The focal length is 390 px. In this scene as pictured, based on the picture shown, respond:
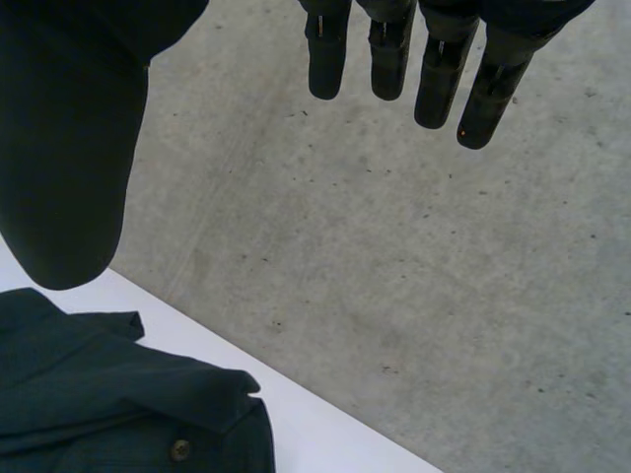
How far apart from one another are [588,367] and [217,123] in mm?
742

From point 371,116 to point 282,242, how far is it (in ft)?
0.860

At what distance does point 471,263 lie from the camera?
637 millimetres

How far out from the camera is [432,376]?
0.662 metres

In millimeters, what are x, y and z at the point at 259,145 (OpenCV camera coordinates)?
(-91, -154, 680)

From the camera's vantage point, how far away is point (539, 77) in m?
0.595

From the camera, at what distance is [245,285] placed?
70.2cm

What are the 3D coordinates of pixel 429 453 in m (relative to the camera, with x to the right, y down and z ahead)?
(0.205, 0.385, 0.672)

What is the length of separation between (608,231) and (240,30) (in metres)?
0.687

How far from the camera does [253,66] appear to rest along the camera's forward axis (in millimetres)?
672

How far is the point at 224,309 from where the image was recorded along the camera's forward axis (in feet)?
2.336

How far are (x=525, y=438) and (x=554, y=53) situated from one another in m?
0.621

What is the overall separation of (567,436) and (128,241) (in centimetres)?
83.7

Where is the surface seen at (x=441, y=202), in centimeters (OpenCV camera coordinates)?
(21.2, -5.1, 63.7)

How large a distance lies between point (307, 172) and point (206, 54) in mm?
278

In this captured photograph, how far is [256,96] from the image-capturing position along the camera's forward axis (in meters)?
0.675

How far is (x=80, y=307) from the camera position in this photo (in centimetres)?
60.3

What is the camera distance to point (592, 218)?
0.600 meters
